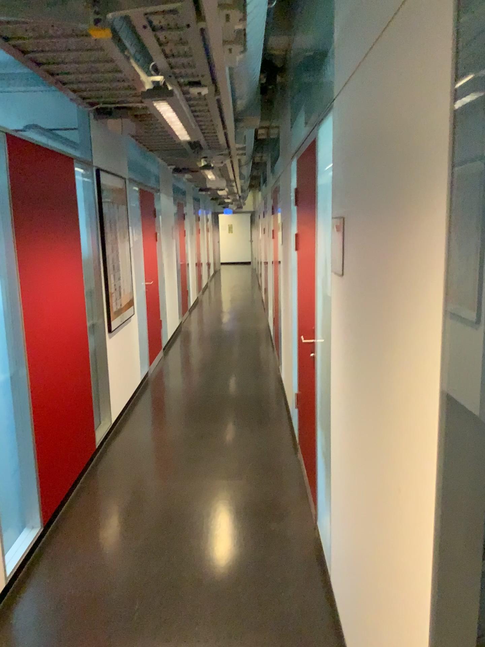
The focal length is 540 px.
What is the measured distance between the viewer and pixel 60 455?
3.14m

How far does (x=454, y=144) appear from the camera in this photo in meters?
0.92

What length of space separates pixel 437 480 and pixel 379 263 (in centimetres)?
60

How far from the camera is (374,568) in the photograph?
1535 mm

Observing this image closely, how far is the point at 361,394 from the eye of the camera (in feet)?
5.52

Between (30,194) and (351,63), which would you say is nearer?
(351,63)

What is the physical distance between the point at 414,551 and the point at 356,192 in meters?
1.03

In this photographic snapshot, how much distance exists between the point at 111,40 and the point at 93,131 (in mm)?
2391

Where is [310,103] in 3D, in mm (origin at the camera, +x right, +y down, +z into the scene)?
(442, -1358, 3420)

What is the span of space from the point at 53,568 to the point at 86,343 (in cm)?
146

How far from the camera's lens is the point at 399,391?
123 cm

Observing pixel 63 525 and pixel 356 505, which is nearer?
pixel 356 505

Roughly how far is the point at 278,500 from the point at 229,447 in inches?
33.3

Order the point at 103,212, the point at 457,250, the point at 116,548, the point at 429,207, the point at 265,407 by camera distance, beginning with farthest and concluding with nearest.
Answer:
the point at 265,407, the point at 103,212, the point at 116,548, the point at 429,207, the point at 457,250

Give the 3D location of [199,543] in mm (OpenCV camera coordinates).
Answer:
(-224, 1211, 2859)

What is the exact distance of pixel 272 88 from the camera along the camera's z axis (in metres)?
4.09

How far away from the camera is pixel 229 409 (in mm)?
4863

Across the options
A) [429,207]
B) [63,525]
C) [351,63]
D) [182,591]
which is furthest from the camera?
[63,525]

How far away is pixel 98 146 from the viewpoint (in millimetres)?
4227

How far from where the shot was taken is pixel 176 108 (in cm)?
286

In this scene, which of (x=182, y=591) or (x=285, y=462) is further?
(x=285, y=462)

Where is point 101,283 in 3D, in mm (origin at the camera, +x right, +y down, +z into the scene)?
(-1119, -265, 4270)

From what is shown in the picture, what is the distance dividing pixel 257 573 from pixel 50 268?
2009mm
